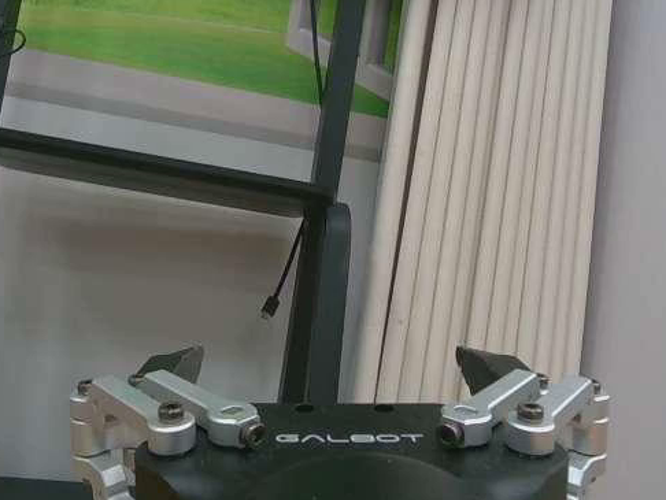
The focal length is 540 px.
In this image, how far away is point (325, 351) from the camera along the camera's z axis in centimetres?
68.6

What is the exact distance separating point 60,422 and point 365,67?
0.81 m

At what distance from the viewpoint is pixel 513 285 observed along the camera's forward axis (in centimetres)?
86.9

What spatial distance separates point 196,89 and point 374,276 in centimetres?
44.3

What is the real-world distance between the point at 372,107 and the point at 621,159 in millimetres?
426

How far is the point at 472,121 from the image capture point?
2.827 feet

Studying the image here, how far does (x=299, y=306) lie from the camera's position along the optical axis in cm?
83.1

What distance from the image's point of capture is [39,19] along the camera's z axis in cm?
85.2

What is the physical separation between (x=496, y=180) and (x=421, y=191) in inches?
5.02

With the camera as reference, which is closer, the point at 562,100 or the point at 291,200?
the point at 291,200

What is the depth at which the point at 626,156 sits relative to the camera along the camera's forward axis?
88.6 centimetres

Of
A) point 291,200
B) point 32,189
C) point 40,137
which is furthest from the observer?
point 32,189

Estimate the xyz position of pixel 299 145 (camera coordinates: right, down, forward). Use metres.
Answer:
(-0.061, -0.186, 0.948)

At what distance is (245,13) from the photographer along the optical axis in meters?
0.93

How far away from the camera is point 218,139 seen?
917 mm

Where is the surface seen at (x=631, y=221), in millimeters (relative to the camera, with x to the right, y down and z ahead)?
(470, -46, 864)

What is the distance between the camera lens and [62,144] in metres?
0.59

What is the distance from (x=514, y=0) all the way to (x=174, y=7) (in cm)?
57.4

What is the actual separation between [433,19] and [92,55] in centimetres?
57.3

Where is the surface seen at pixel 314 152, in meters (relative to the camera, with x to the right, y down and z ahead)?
(-0.031, -0.158, 0.866)

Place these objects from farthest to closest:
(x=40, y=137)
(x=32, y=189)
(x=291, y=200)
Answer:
(x=32, y=189)
(x=291, y=200)
(x=40, y=137)

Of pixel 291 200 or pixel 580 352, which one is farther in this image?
pixel 580 352

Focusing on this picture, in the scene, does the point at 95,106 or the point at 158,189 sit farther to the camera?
the point at 95,106
